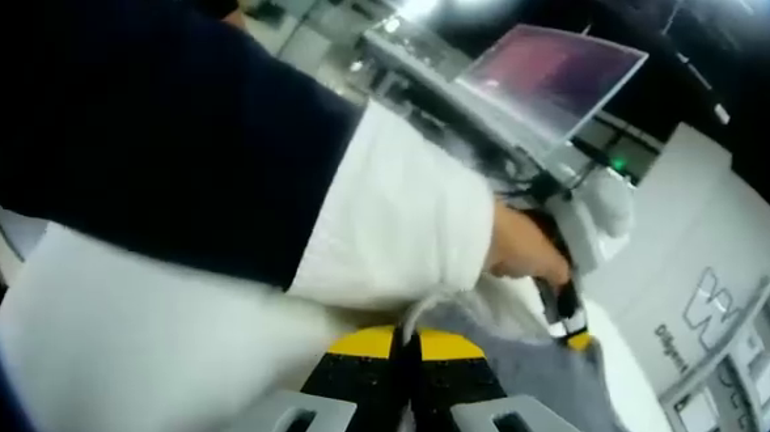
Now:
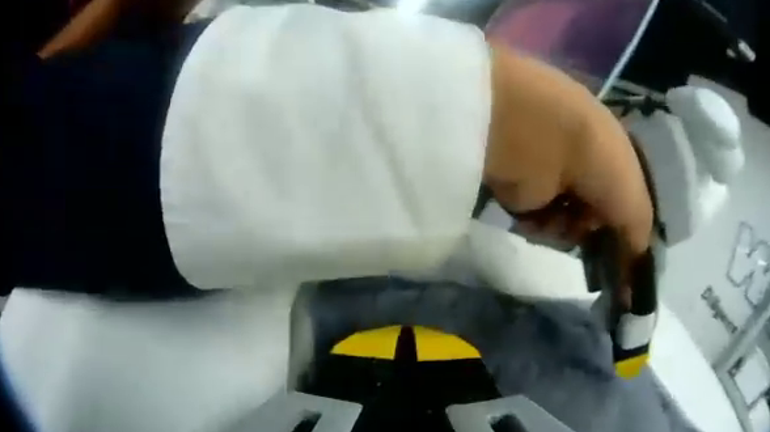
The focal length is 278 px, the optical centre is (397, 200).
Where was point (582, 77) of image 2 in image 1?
[559, 114]
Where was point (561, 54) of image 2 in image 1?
[547, 90]
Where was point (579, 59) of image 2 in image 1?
[563, 97]
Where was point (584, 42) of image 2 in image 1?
[571, 83]
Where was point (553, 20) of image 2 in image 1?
[549, 57]
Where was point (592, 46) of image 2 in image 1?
[577, 88]
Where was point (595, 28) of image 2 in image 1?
[583, 72]
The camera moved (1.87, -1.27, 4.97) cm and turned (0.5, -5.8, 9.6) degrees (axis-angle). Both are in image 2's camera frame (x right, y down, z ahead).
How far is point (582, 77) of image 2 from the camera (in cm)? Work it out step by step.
In image 1: (559, 114)
Lens distortion: too large to triangulate
Depth ~ 23.4 cm
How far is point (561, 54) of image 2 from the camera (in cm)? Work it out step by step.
In image 1: (547, 90)
Lens distortion: too large to triangulate
Depth ~ 27.2 cm
